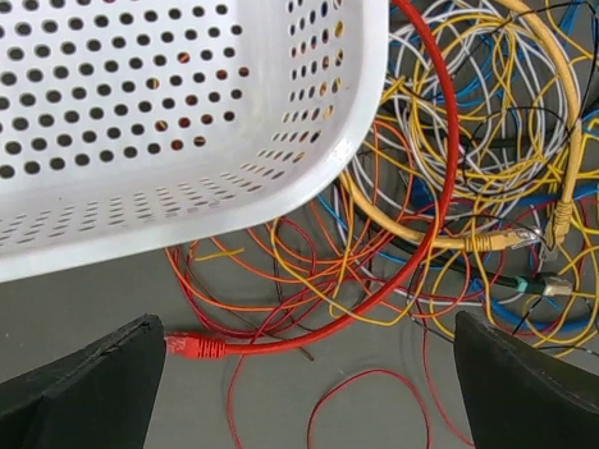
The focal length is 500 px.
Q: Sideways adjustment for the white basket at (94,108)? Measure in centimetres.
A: 10.8 centimetres left.
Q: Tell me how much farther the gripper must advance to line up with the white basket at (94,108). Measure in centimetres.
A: 13.8 centimetres.
